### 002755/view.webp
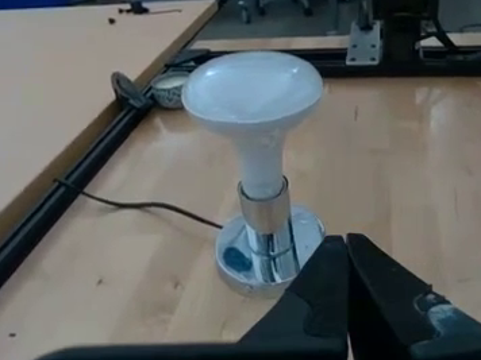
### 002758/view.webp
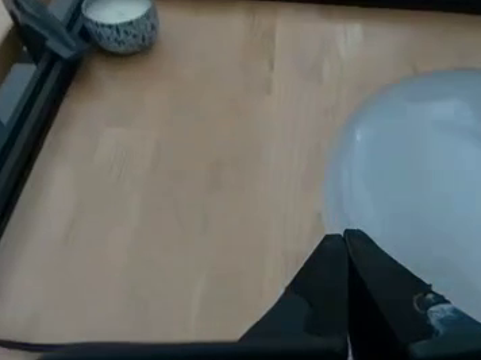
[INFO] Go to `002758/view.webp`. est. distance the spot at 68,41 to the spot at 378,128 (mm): 308
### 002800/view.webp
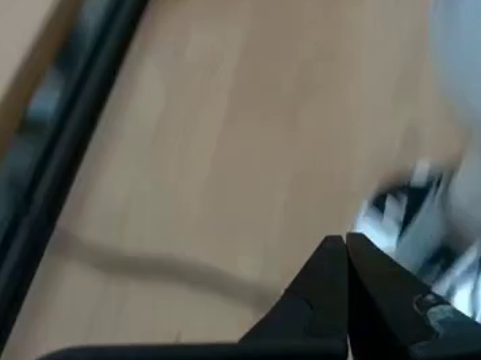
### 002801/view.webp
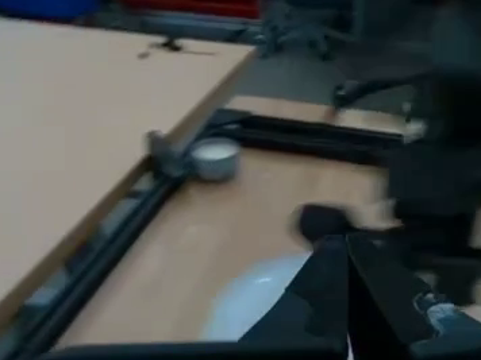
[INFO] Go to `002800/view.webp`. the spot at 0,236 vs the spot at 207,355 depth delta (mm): 223
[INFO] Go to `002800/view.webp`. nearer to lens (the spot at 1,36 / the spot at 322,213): spot at 322,213
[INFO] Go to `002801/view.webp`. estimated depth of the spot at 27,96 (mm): 775
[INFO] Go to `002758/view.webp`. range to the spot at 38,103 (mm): 343
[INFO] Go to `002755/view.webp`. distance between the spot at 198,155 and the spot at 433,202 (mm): 277
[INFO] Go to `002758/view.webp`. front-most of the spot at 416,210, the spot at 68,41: spot at 416,210
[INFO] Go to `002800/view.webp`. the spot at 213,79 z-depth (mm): 302
